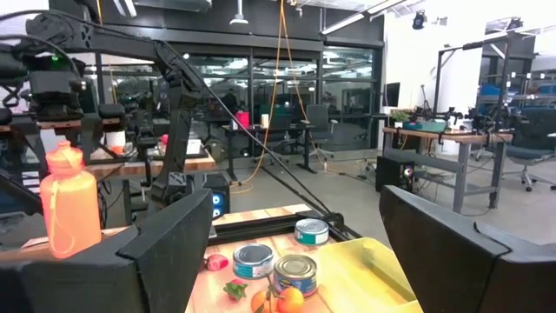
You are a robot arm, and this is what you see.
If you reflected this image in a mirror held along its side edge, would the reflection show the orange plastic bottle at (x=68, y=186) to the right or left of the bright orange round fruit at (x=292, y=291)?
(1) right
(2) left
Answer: 1
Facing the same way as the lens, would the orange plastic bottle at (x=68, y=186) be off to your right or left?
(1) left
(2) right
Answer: 1
